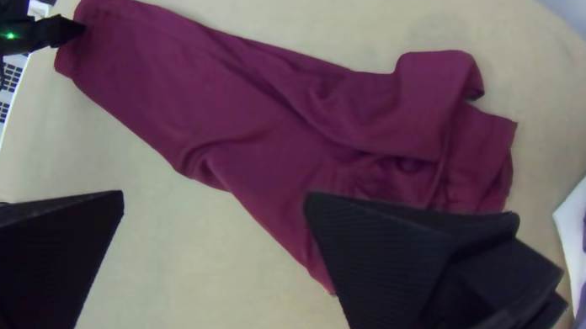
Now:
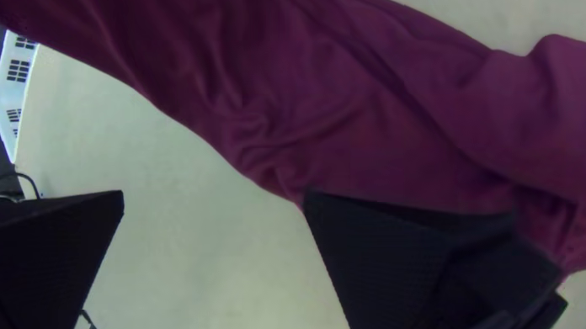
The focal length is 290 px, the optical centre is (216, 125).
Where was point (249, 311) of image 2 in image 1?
[197, 283]
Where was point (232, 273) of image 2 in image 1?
[181, 252]
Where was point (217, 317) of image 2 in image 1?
[173, 295]
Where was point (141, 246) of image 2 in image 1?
[109, 245]
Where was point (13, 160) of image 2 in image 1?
out of view
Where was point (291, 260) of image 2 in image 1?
[222, 233]
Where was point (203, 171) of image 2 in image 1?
[156, 176]
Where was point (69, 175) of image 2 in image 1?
[46, 195]
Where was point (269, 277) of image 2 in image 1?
[208, 250]
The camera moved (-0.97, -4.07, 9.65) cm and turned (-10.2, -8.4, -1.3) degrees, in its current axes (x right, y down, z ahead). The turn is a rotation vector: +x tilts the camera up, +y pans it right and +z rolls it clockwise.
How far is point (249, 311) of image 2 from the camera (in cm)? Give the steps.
Same point in image 1: (197, 283)
Lens distortion: too large to triangulate
Depth ≈ 21.1 cm
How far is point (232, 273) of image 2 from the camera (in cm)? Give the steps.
Same point in image 1: (181, 252)
Lens distortion: too large to triangulate
Depth ≈ 22.3 cm
